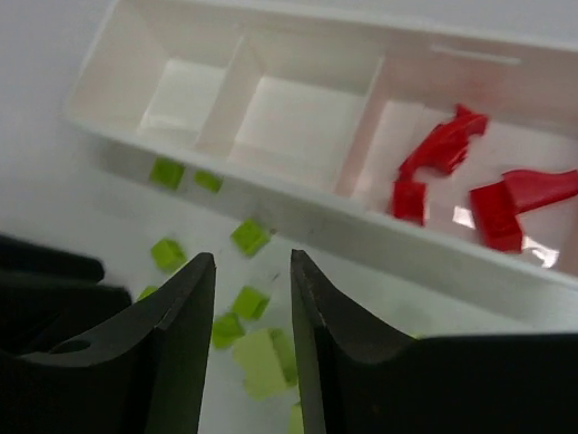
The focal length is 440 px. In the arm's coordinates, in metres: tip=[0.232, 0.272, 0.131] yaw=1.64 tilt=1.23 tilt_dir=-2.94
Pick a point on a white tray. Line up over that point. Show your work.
White tray: at (305, 103)
Spot straight below the gripper: (326, 298)
Error right in the picture ≈ -0.005 m
Error up in the picture ≈ 0.121 m
Picture right, in the arm's axes = (cos(yaw), sin(yaw)) = (cos(1.64), sin(1.64)) = (-0.069, 0.998)
Picture up, in the arm's axes = (-sin(yaw), cos(yaw)) = (-0.998, -0.069)
Move = error right * picture right + error up * picture up = -0.005 * (-0.069, 0.998) + 0.121 * (-0.998, -0.069) = (-0.120, -0.013) m
Goal = tip + move = (0.232, 0.272) + (-0.120, -0.013) = (0.112, 0.259) m
Distance to move = sqrt((-0.120)^2 + (-0.013)^2) = 0.121 m
Lined up before moving (within 0.02 m)? 0.121 >= 0.02, so no
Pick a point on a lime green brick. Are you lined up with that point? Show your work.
Lime green brick: at (169, 257)
Spot straight below the gripper: (326, 298)
Error right in the picture ≈ -0.093 m
Error up in the picture ≈ 0.029 m
Picture right, in the arm's axes = (cos(yaw), sin(yaw)) = (cos(1.64), sin(1.64)) = (-0.069, 0.998)
Picture up, in the arm's axes = (-sin(yaw), cos(yaw)) = (-0.998, -0.069)
Move = error right * picture right + error up * picture up = -0.093 * (-0.069, 0.998) + 0.029 * (-0.998, -0.069) = (-0.023, -0.095) m
Goal = tip + move = (0.232, 0.272) + (-0.023, -0.095) = (0.209, 0.177) m
Distance to move = sqrt((-0.023)^2 + (-0.095)^2) = 0.098 m
Lined up (within 0.02 m)? 0.098 >= 0.02, so no
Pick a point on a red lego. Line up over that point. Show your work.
Red lego: at (491, 205)
Spot straight below the gripper: (326, 298)
Error right in the picture ≈ 0.088 m
Error up in the picture ≈ 0.038 m
Picture right, in the arm's axes = (cos(yaw), sin(yaw)) = (cos(1.64), sin(1.64)) = (-0.069, 0.998)
Picture up, in the arm's axes = (-sin(yaw), cos(yaw)) = (-0.998, -0.069)
Move = error right * picture right + error up * picture up = 0.088 * (-0.069, 0.998) + 0.038 * (-0.998, -0.069) = (-0.044, 0.085) m
Goal = tip + move = (0.232, 0.272) + (-0.044, 0.085) = (0.188, 0.357) m
Distance to move = sqrt((-0.044)^2 + 0.085^2) = 0.096 m
Lined up before moving (within 0.02 m)? 0.096 >= 0.02, so no
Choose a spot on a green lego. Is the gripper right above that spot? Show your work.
Green lego: at (167, 172)
Spot straight below the gripper: (326, 298)
Error right in the picture ≈ -0.101 m
Error up in the picture ≈ 0.087 m
Picture right, in the arm's axes = (cos(yaw), sin(yaw)) = (cos(1.64), sin(1.64)) = (-0.069, 0.998)
Picture up, in the arm's axes = (-sin(yaw), cos(yaw)) = (-0.998, -0.069)
Move = error right * picture right + error up * picture up = -0.101 * (-0.069, 0.998) + 0.087 * (-0.998, -0.069) = (-0.080, -0.107) m
Goal = tip + move = (0.232, 0.272) + (-0.080, -0.107) = (0.152, 0.165) m
Distance to move = sqrt((-0.080)^2 + (-0.107)^2) = 0.134 m
Lined up (within 0.02 m)? 0.134 >= 0.02, so no
